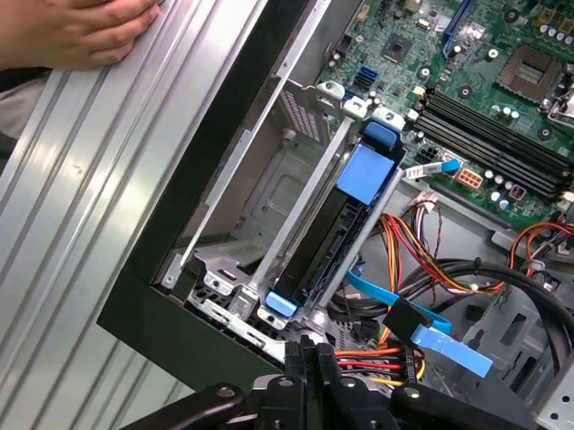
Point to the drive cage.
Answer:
(296,192)

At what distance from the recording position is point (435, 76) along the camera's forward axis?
0.316 metres

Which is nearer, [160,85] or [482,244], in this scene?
[482,244]

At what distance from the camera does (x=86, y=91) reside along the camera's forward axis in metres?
0.387

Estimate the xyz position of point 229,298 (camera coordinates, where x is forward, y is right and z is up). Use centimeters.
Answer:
(20.7, -3.3, -4.8)

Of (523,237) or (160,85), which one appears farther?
(160,85)

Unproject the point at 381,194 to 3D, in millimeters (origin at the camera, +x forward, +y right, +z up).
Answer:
(197, 52, 11)

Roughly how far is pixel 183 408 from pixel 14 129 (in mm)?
456

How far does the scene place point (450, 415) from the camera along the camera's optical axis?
9.5cm

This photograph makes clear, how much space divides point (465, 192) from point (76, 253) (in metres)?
0.399

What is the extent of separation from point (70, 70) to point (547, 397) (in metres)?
0.484

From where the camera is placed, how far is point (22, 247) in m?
0.397

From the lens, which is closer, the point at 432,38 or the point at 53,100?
the point at 432,38

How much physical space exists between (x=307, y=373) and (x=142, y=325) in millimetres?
101

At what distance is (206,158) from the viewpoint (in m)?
0.184

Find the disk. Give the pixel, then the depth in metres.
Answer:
(325, 235), 0.195 metres

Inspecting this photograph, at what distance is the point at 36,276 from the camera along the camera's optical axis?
395 mm

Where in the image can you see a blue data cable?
(432,338)

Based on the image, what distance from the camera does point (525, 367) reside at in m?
0.305

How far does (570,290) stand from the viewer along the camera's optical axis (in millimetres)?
248
